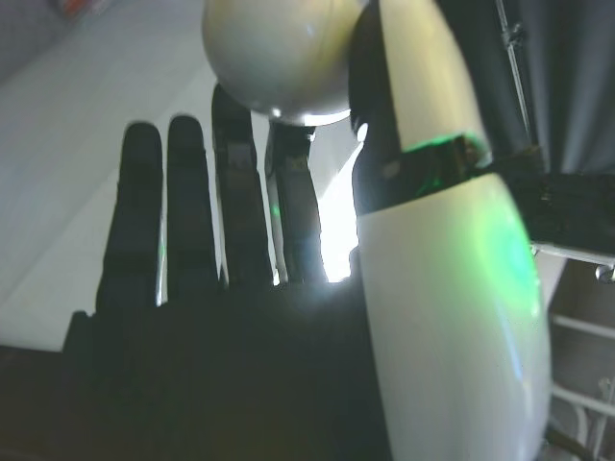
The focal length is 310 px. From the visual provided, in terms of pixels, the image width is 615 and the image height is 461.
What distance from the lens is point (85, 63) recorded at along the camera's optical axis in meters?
0.240

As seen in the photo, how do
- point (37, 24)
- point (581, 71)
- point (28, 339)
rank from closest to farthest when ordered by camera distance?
point (37, 24) < point (28, 339) < point (581, 71)

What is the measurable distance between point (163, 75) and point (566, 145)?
32.31 inches

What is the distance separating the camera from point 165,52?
0.275 metres

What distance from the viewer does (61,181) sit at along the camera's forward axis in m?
0.240

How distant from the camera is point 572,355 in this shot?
189.4cm

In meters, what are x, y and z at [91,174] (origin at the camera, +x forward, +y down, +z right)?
(0.252, -0.062, -0.184)

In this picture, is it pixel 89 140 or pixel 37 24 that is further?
pixel 89 140

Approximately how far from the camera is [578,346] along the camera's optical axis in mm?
1889

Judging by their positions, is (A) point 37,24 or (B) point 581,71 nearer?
(A) point 37,24

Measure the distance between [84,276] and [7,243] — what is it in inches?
2.30

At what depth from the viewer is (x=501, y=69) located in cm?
60.4

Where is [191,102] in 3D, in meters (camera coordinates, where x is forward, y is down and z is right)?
(0.296, -0.143, -0.115)

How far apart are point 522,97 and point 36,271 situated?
85.1cm

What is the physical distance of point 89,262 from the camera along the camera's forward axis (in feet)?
0.840

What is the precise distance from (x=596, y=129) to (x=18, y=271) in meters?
0.979

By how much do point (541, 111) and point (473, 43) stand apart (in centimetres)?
21.6

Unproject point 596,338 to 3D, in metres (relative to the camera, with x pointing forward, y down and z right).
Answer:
(1.846, 0.583, 1.836)

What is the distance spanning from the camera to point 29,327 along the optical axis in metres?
0.234

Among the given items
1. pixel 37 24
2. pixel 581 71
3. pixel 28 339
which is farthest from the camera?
pixel 581 71

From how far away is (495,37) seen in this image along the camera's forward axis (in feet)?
1.871

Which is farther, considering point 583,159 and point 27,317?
point 583,159

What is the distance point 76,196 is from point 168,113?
0.361 ft
